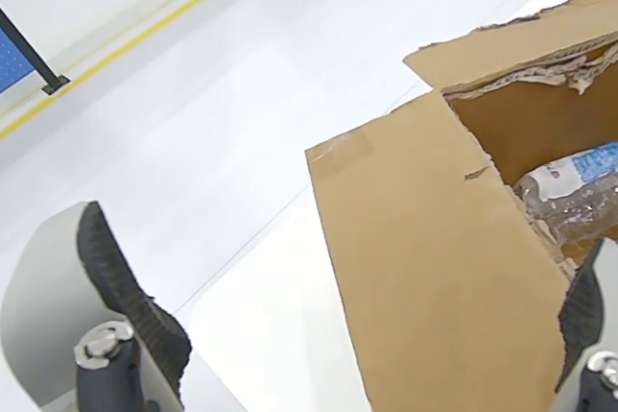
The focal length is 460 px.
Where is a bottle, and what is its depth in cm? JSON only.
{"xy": [585, 193], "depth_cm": 40.2}
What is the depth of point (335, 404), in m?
0.384
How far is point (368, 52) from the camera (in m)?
1.856
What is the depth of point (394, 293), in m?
0.256
